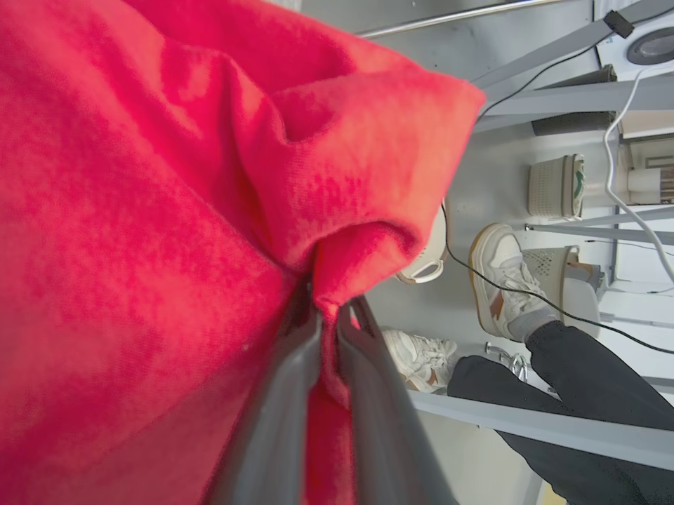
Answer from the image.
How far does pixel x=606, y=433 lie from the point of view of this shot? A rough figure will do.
53 cm.
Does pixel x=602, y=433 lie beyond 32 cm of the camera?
Yes.
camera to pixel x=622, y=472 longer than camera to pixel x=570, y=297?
No.
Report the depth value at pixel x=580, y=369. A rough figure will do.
64 cm.
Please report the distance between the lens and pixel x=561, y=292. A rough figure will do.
90 cm.
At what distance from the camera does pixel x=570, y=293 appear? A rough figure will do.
89 cm.
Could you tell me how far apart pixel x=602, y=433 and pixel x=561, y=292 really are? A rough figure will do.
44 cm.
